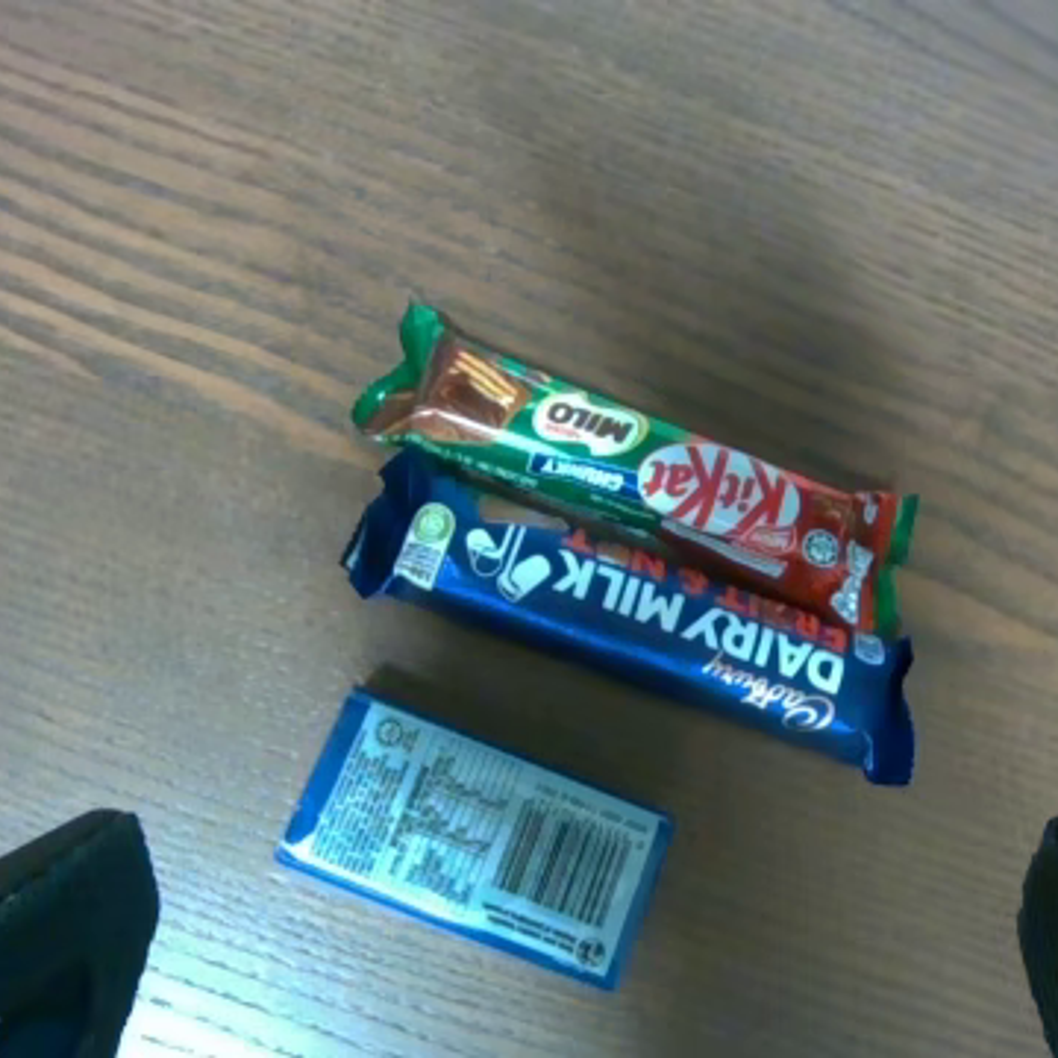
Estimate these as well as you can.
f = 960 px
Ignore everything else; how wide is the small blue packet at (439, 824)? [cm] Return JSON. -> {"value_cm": 3.7}
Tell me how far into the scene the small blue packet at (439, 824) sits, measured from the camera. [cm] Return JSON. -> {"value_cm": 19.9}
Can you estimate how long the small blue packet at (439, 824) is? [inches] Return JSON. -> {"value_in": 3.0}
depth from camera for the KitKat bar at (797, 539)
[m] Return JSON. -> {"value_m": 0.231}
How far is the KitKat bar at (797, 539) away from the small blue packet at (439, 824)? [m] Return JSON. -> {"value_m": 0.106}
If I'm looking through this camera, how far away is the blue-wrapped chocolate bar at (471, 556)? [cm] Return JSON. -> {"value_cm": 22.1}
